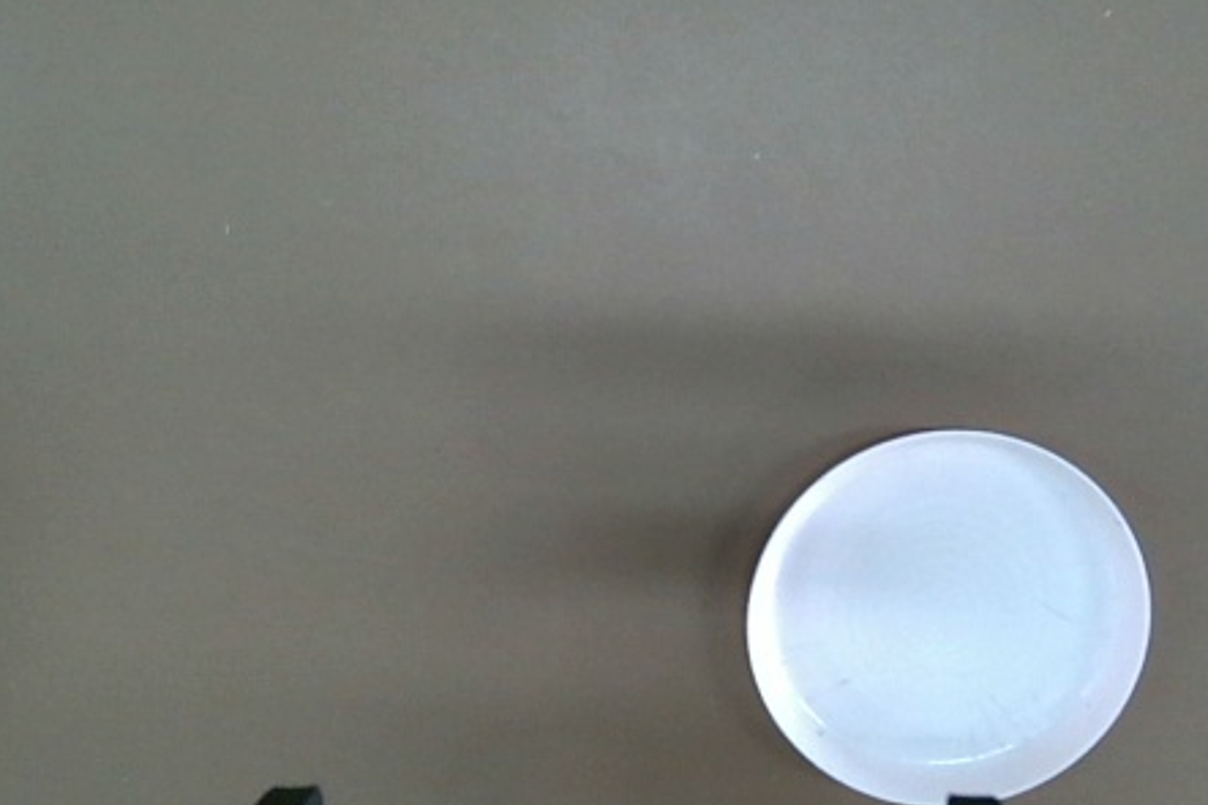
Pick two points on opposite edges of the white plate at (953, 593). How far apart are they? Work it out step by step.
Physical size ≈ 18.5 cm
Edge pixels: (751, 642), (1146, 590)
Size in pixels = sqrt((1146 - 751)^2 + (642 - 590)^2) = 398 px
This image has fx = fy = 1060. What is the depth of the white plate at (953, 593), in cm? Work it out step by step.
Depth = focal length * physical size / size in pixels = 1060 * 18.5 / 398 = 49.3 cm
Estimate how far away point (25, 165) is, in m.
0.474
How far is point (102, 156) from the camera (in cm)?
47.3
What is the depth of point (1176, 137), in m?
0.460
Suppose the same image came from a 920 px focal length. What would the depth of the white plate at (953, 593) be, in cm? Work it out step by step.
Depth = focal length * physical size / size in pixels = 920 * 18.5 / 398 = 42.8 cm
